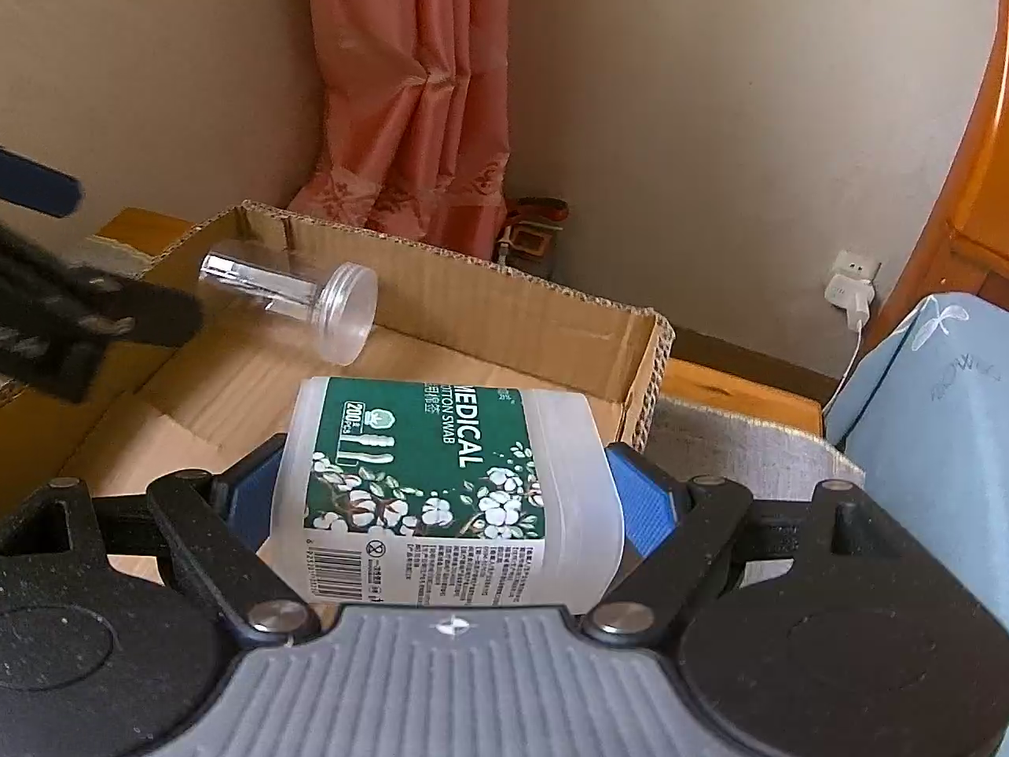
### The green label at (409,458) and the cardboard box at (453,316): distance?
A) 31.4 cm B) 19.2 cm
B

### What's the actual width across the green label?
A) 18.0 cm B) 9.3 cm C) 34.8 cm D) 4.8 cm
D

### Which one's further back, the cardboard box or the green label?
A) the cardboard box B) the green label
A

